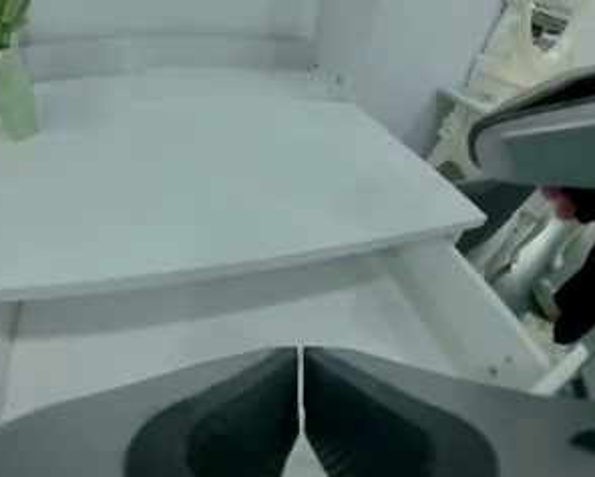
(1) depth from camera for the spot at pixel (111, 355)
No need to be exact.
Solution: about 294mm
(2) How far into the scene is the spot at pixel (483, 304), counting from the camera? No need to be exact.
Solution: about 334mm
(3) Give me the direct distance from the spot at pixel (111, 355) to the spot at pixel (399, 260). No need to be exact.
Solution: about 404mm
(4) Estimate depth: the spot at pixel (374, 168). No need to be exact.
Solution: about 395mm
(5) How much farther into the scene does the spot at pixel (399, 260) lie than the spot at pixel (525, 103)? No need to be exact.
Solution: about 343mm
(6) Is the spot at pixel (457, 35) located more distant from the camera compared to the spot at pixel (189, 355)? Write 1 for yes and 0 for no.
Solution: 1
(7) Using depth, how far is the spot at pixel (374, 168) from the spot at pixel (483, 304)? No need to be exact.
Solution: about 222mm
(8) distance from the spot at pixel (457, 35) to the spot at pixel (189, 355)? No need to be exact.
Solution: about 1096mm
